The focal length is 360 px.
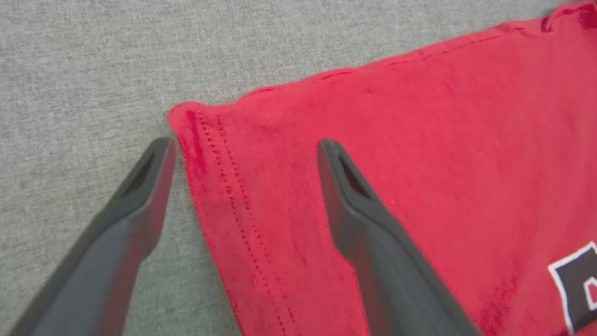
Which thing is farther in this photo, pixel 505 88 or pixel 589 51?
pixel 589 51

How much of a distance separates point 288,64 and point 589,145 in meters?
0.17

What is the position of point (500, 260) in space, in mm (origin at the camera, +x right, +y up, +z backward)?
(87, -40, -176)

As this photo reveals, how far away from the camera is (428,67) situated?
0.590 feet

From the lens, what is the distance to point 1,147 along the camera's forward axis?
0.339 ft

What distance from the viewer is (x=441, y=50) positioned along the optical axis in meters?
0.18

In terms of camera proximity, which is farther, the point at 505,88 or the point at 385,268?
the point at 505,88

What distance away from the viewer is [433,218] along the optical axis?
166 mm

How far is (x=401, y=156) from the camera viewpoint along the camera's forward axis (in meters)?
0.17

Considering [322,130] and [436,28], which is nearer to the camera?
[322,130]

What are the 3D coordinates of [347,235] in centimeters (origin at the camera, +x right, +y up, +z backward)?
(1.1, -1.5, -8.8)

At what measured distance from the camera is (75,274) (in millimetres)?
60

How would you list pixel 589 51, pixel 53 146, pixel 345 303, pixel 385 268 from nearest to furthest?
1. pixel 385 268
2. pixel 53 146
3. pixel 345 303
4. pixel 589 51

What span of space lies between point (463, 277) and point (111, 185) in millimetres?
147

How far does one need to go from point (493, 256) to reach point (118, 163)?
0.16 metres

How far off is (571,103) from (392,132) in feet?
0.38

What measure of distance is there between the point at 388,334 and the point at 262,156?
82 millimetres

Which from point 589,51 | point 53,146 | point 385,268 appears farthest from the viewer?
point 589,51

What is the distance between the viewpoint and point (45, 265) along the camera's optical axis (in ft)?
0.34

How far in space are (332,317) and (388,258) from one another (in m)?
0.07

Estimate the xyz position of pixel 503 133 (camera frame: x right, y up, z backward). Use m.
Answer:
(0.098, 0.017, -0.190)

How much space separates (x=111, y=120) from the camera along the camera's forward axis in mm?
119

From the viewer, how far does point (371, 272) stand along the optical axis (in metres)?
0.08
